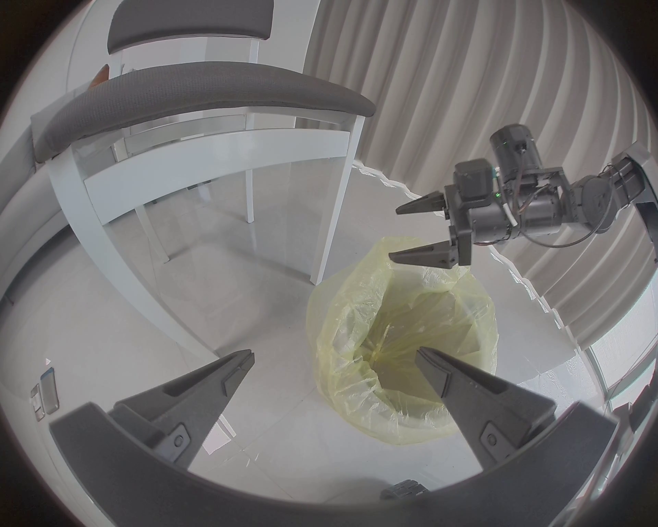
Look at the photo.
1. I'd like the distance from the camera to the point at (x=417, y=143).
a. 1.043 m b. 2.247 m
a.
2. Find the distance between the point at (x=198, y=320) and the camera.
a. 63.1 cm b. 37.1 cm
b.
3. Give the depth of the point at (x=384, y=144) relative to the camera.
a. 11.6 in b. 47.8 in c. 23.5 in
b.
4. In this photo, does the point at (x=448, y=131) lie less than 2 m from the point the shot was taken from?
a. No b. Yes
b.
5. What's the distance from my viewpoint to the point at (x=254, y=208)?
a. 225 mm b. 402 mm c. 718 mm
c.
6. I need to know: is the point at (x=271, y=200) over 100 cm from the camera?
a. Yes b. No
b.
